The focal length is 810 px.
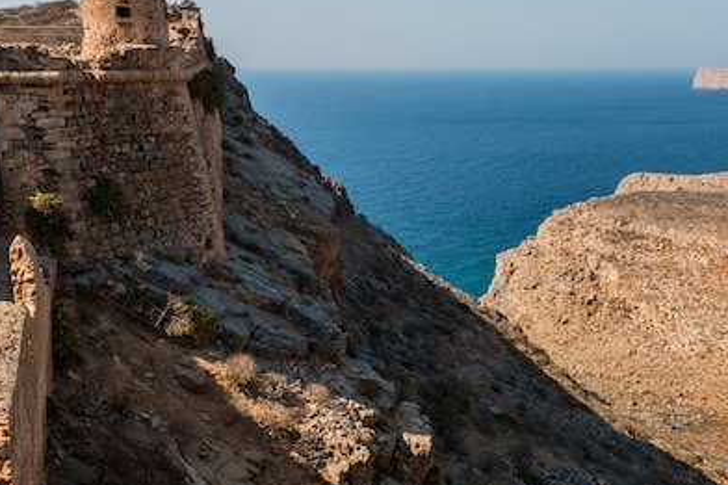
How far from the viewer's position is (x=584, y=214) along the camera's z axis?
184 feet

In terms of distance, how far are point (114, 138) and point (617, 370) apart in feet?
95.1

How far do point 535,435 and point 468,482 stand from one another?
16.7ft

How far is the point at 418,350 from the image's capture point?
26.6 meters

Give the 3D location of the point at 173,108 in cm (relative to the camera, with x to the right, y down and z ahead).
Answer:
(-410, -289, 1765)

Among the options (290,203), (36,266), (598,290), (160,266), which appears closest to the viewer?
(36,266)

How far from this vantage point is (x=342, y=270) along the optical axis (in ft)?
95.6

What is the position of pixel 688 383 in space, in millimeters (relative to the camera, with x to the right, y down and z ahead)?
(14197, 6178, 35436)

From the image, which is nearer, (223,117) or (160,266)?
(160,266)

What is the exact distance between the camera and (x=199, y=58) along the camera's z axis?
21.3 metres

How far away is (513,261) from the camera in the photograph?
54504mm

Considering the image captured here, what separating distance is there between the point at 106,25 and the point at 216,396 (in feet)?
26.8

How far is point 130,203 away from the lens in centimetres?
1683

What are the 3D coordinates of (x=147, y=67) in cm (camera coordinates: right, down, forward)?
(-449, -363, 1698)

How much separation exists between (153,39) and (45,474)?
31.9 feet

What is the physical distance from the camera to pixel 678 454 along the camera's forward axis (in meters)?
27.4

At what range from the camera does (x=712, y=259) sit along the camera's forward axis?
4488 centimetres

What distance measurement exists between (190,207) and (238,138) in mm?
13089

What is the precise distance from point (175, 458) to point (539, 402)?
17.5m

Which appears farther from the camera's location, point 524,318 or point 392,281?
point 524,318

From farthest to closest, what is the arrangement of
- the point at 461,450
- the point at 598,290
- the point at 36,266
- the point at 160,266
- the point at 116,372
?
the point at 598,290 > the point at 461,450 > the point at 160,266 > the point at 116,372 > the point at 36,266

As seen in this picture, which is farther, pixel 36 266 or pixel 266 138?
pixel 266 138

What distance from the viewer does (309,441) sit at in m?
14.8
